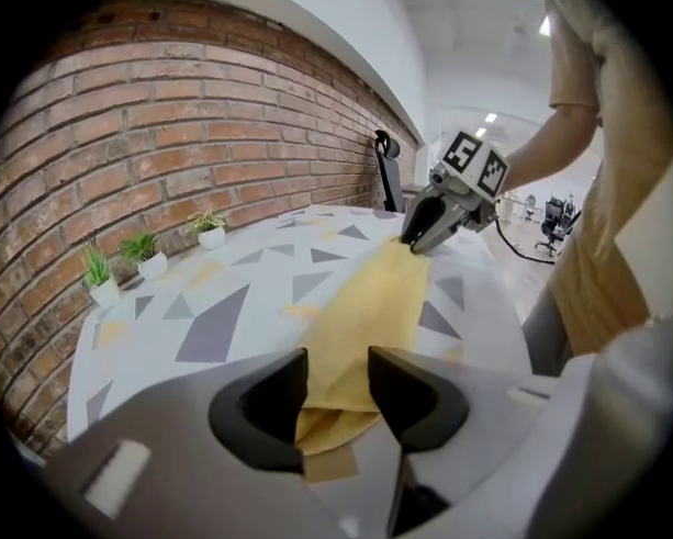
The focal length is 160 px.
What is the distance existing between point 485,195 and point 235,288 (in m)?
0.36

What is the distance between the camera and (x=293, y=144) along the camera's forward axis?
480mm

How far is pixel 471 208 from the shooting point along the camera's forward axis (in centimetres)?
17.9

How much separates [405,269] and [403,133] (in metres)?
1.99

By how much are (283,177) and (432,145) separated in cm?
287.7

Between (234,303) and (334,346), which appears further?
(234,303)

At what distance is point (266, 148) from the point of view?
1.345 feet

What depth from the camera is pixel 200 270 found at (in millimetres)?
248

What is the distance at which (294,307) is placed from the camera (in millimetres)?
175

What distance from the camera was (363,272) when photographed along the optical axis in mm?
181

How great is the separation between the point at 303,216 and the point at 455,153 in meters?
0.43

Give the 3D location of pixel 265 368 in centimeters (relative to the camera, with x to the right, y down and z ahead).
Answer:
(-3.2, 4.5, 6.5)

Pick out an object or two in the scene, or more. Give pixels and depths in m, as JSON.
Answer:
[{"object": "yellow cloth towel", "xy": [371, 309], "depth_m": 0.139}]

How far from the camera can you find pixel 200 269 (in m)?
0.25

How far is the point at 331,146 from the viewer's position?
63.4 centimetres

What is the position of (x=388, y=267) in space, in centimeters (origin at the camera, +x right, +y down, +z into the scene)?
(6.2, -0.3, 19.2)

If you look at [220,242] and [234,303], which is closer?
[234,303]

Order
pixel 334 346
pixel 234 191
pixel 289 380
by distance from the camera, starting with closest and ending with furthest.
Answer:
pixel 289 380 → pixel 334 346 → pixel 234 191
